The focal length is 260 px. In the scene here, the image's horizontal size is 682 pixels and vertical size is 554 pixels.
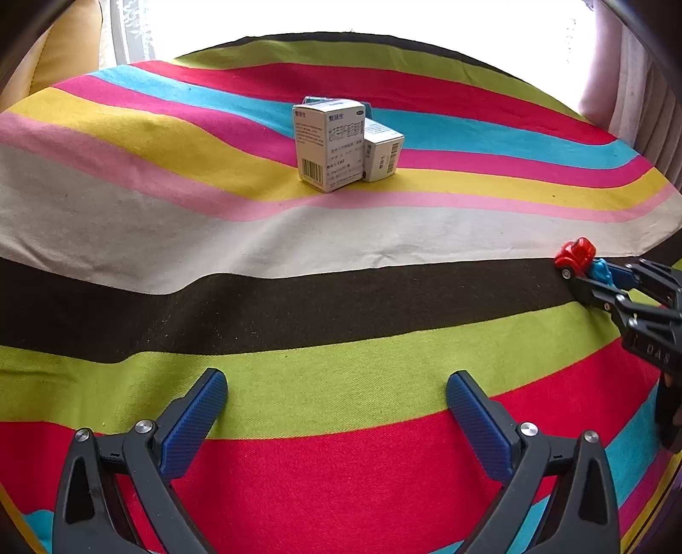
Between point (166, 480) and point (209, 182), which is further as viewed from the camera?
point (209, 182)

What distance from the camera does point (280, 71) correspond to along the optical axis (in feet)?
0.75

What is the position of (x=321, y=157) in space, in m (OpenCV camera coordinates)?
(-0.012, -0.098, 0.175)

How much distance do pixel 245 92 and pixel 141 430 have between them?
0.31m

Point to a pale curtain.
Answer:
(640, 85)

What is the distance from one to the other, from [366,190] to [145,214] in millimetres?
161

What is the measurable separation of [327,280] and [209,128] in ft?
0.51

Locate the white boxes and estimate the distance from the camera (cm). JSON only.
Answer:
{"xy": [336, 142], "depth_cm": 16.9}

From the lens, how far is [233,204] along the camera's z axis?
16.8 cm

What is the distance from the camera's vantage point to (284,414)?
100 millimetres

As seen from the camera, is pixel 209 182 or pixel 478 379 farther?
pixel 209 182

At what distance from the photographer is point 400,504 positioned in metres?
0.08

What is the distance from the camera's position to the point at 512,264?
0.15 m

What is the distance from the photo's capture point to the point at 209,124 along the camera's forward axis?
0.522ft

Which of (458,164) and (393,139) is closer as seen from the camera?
(393,139)

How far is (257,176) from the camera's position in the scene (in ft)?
0.61

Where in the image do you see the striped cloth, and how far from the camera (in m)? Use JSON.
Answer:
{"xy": [298, 307], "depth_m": 0.131}

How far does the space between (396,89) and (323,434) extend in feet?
1.19

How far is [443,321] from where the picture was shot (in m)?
0.13

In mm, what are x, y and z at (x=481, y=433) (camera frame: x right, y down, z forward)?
(51, 50, 73)
